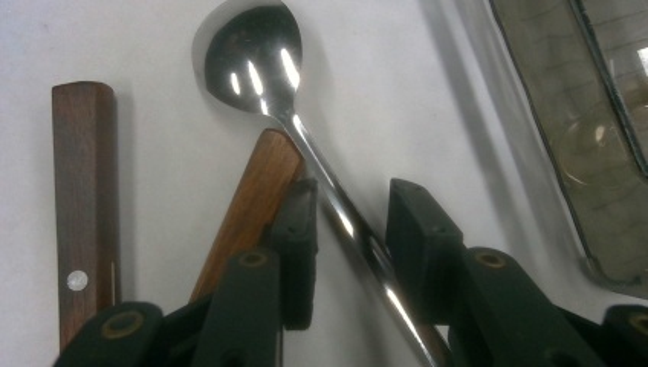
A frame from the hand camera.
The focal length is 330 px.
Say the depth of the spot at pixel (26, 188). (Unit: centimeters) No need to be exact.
The camera is 11 centimeters from the spot at pixel (26, 188).
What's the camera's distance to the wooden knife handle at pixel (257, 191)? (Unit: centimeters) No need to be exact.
Estimated at 10 centimeters.
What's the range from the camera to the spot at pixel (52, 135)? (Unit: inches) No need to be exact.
I'd say 4 inches.
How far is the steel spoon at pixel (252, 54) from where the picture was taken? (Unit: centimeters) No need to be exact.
That's 11 centimeters.
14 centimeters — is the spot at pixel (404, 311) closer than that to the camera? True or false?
True
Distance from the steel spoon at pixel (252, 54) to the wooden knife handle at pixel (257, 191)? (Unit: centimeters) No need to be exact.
The distance is about 4 centimeters.
